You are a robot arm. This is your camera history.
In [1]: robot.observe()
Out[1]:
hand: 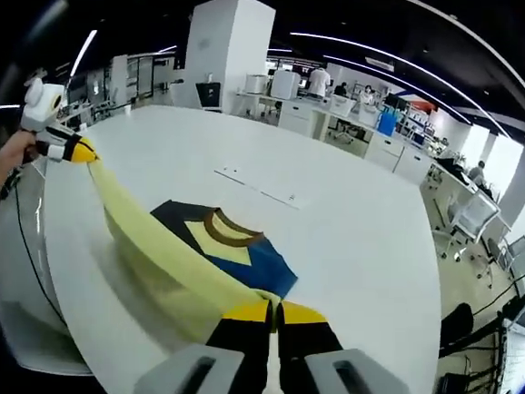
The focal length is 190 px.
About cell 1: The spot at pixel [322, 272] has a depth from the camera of 13 inches.
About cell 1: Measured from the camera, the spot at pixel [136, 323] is 8 inches away.
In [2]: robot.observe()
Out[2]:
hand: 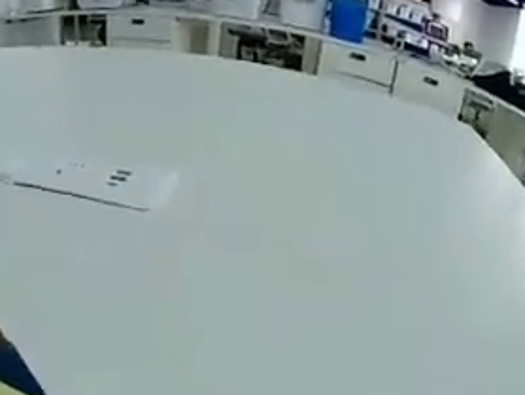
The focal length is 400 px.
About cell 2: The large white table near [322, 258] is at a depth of 10 inches.
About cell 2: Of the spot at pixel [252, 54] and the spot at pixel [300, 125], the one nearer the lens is the spot at pixel [300, 125].
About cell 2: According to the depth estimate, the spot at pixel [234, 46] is 165 inches from the camera.
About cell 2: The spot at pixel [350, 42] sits 77 inches from the camera.
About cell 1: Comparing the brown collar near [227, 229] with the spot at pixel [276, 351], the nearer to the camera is the spot at pixel [276, 351].
